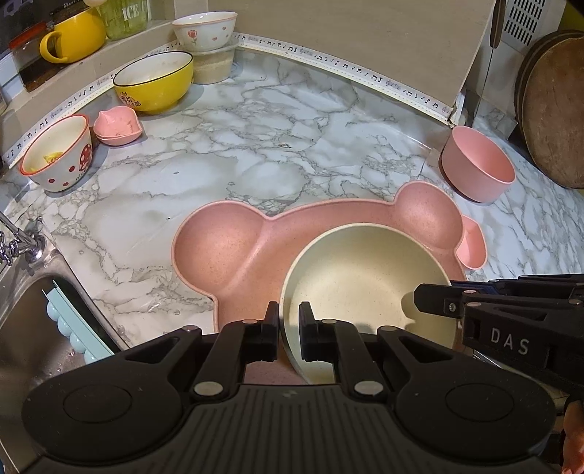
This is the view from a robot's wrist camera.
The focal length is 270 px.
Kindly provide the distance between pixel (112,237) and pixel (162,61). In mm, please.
321
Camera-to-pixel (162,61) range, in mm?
352
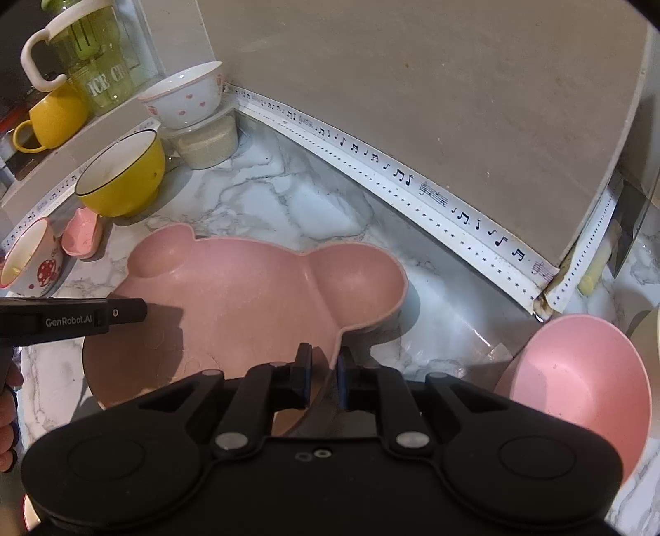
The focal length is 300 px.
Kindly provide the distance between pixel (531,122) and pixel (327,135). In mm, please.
186
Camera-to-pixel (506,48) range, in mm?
83
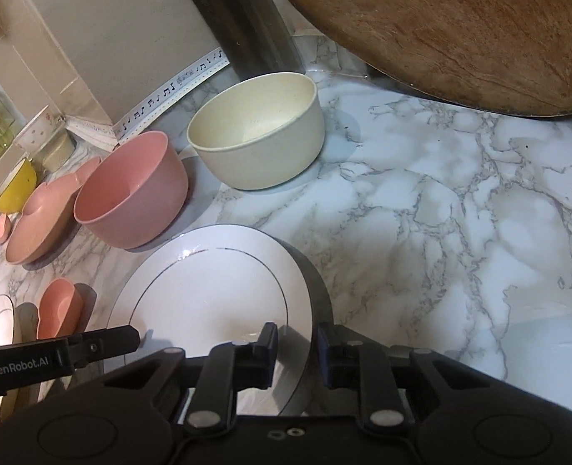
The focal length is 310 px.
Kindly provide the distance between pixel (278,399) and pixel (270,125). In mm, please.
244
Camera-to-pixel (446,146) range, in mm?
225
